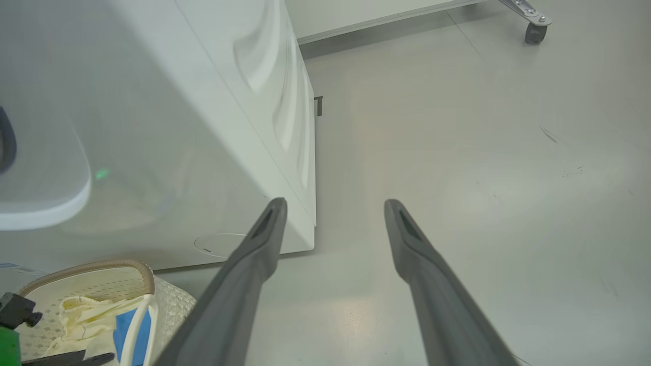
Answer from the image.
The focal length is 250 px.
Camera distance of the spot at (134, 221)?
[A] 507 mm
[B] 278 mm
[B] 278 mm
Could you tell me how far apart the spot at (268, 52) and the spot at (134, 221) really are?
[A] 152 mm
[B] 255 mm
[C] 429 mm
[B] 255 mm
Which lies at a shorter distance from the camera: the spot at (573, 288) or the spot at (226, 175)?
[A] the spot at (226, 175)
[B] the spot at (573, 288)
[A] the spot at (226, 175)
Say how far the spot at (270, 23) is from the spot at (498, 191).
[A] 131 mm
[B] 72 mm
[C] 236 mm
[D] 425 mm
[D] 425 mm
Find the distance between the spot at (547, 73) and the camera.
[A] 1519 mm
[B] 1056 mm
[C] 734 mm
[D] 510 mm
[D] 510 mm
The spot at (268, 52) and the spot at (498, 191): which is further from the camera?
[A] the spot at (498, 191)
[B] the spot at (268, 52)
[A] the spot at (498, 191)
